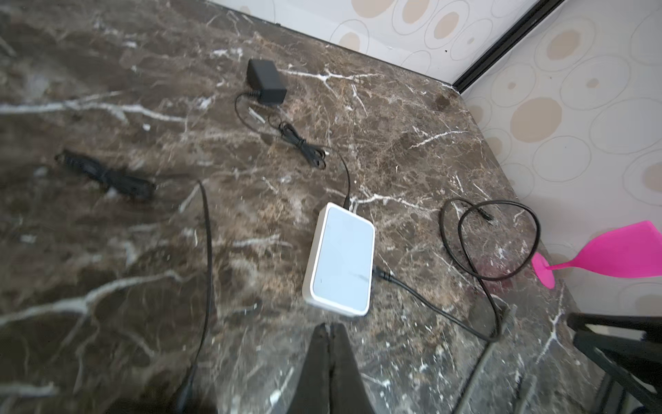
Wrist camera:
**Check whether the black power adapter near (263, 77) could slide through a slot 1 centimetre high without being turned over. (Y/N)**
N.

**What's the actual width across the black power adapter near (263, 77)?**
3.9 centimetres.

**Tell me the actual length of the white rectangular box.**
10.6 centimetres.

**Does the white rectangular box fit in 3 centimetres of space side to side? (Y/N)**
N.

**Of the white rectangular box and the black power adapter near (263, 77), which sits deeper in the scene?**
The black power adapter.

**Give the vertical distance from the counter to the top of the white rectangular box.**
2.2 centimetres.

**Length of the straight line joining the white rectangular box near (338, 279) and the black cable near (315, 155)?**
15.6 centimetres.

